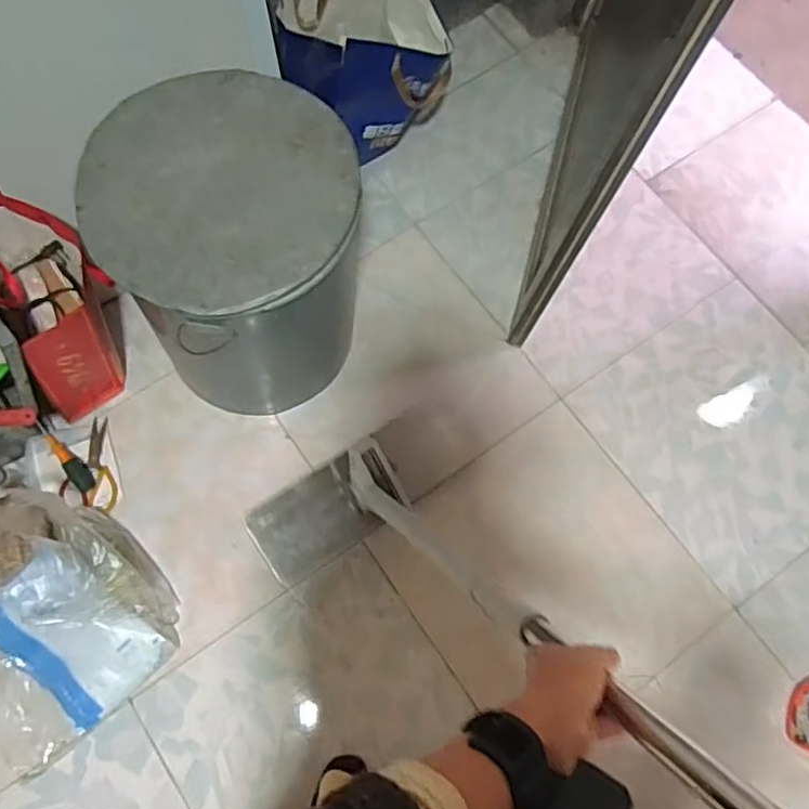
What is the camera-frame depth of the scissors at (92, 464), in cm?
125.1
